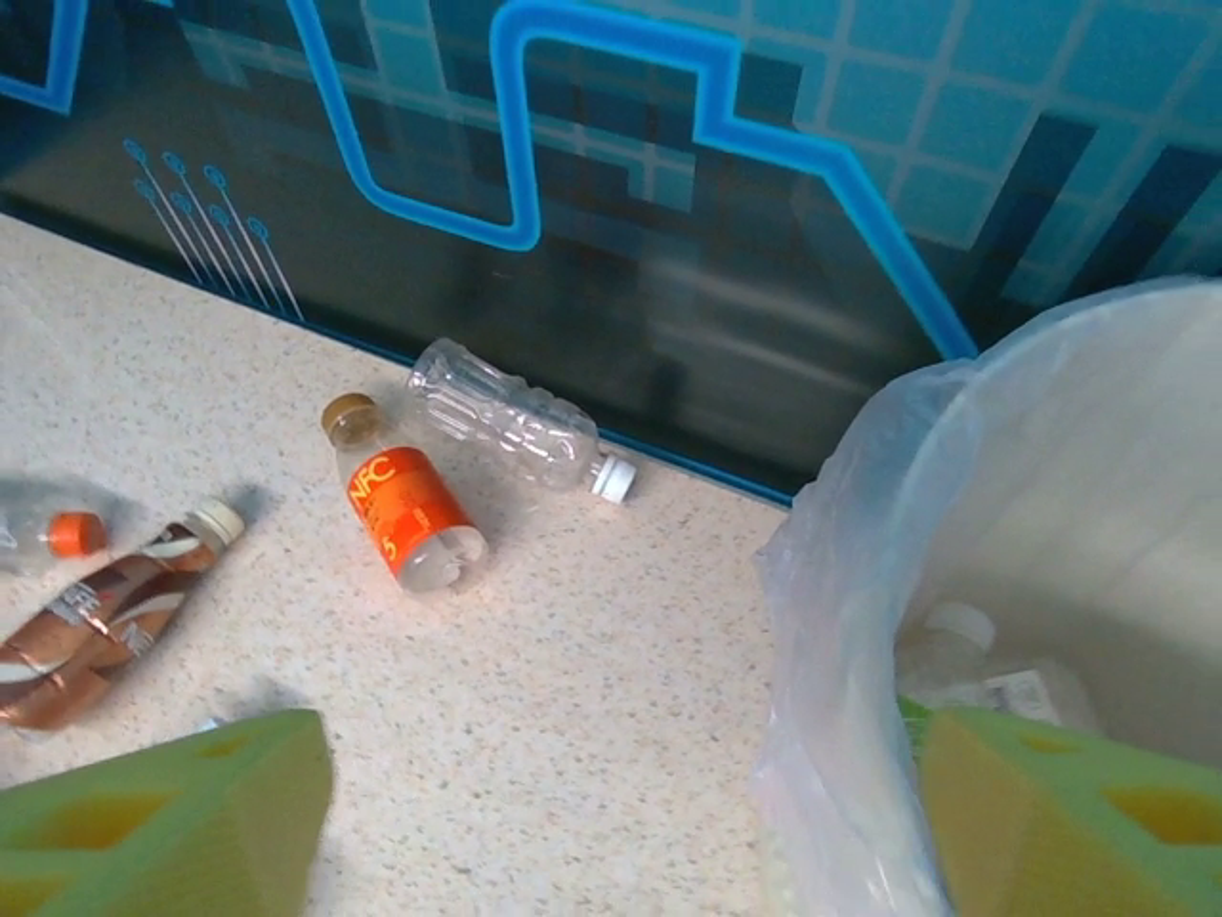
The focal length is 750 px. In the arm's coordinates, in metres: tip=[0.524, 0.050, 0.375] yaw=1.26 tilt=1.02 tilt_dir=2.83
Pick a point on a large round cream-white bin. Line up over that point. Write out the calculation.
Large round cream-white bin: at (1089, 402)
Spot straight below the gripper: (618, 892)
Error right in the picture ≈ 0.154 m
Error up in the picture ≈ 0.127 m
Picture right, in the arm's axes = (cos(yaw), sin(yaw)) = (cos(1.26), sin(1.26)) = (0.306, 0.952)
Picture up, in the arm's axes = (-sin(yaw), cos(yaw)) = (-0.952, 0.306)
Move = error right × picture right + error up × picture up = 0.154 × (0.306, 0.952) + 0.127 × (-0.952, 0.306) = (-0.074, 0.185) m
Goal = tip + move = (0.524, 0.050) + (-0.074, 0.185) = (0.450, 0.235) m
Length of the move = √((-0.074)² + 0.185²) = 0.199 m
Lined up to begin with (within 0.02 m)? 0.199 ≥ 0.02, so no
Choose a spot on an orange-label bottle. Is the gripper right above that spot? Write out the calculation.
Orange-label bottle: at (405, 516)
Spot straight below the gripper: (618, 892)
Error right in the picture ≈ -0.128 m
Error up in the picture ≈ 0.194 m
Picture right, in the arm's axes = (cos(yaw), sin(yaw)) = (cos(1.26), sin(1.26)) = (0.306, 0.952)
Picture up, in the arm's axes = (-sin(yaw), cos(yaw)) = (-0.952, 0.306)
Move = error right × picture right + error up × picture up = -0.128 × (0.306, 0.952) + 0.194 × (-0.952, 0.306) = (-0.224, -0.062) m
Goal = tip + move = (0.524, 0.050) + (-0.224, -0.062) = (0.300, -0.012) m
Length of the move = √((-0.224)² + (-0.062)²) = 0.232 m
Lined up (within 0.02 m)? 0.232 ≥ 0.02, so no
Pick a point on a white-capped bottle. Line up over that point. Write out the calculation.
White-capped bottle: at (955, 640)
Spot straight below the gripper: (618, 892)
Error right in the picture ≈ 0.179 m
Error up in the picture ≈ 0.113 m
Picture right, in the arm's axes = (cos(yaw), sin(yaw)) = (cos(1.26), sin(1.26)) = (0.306, 0.952)
Picture up, in the arm's axes = (-sin(yaw), cos(yaw)) = (-0.952, 0.306)
Move = error right × picture right + error up × picture up = 0.179 × (0.306, 0.952) + 0.113 × (-0.952, 0.306) = (-0.053, 0.205) m
Goal = tip + move = (0.524, 0.050) + (-0.053, 0.205) = (0.471, 0.255) m
Length of the move = √((-0.053)² + 0.205²) = 0.212 m
Lined up to begin with (within 0.02 m)? 0.212 ≥ 0.02, so no
